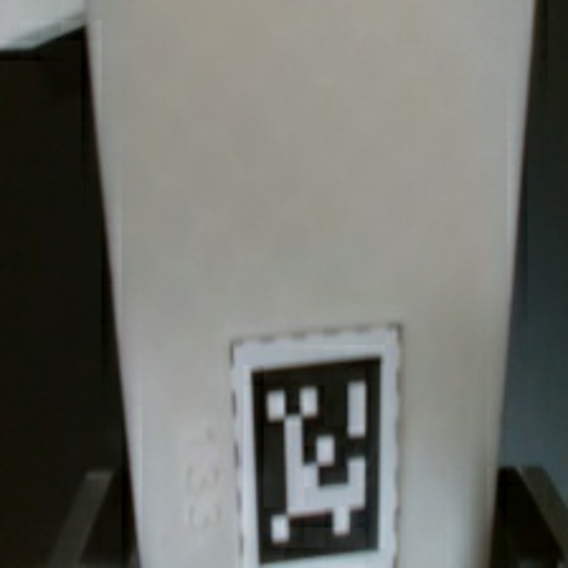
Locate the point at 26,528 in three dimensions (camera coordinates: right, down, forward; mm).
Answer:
(-170, 91, 260)

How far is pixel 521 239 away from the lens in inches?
9.06

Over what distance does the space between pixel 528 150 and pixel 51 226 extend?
265 mm

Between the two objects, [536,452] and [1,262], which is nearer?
[1,262]

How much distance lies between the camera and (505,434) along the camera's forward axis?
25.3cm

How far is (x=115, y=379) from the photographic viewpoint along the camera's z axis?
242 mm

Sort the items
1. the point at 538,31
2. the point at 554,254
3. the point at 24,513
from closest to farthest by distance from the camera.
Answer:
the point at 538,31, the point at 554,254, the point at 24,513

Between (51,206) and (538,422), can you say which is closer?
(51,206)

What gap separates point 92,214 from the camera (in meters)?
0.22

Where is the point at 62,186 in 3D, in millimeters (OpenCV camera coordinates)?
(-124, -29, 220)

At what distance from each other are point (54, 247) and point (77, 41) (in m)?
0.07

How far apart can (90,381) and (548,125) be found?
27.5cm

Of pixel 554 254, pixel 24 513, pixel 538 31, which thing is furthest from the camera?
pixel 24 513

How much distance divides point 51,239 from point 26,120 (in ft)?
0.12

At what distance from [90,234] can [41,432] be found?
81mm

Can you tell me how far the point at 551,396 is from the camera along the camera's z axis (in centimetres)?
24.9

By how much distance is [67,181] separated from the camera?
22.0 cm

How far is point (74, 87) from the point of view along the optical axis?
0.21 m

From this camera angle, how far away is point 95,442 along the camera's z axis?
250mm

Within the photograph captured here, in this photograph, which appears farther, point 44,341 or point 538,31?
point 44,341

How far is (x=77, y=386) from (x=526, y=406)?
0.28 meters

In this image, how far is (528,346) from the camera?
242 millimetres

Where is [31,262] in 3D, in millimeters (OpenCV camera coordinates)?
(-145, -5, 228)
